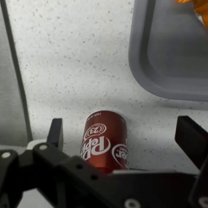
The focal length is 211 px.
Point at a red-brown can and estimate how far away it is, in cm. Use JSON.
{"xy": [105, 138], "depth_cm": 23.6}
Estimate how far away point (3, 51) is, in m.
0.25
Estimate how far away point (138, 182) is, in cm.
8.7
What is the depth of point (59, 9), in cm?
21.7
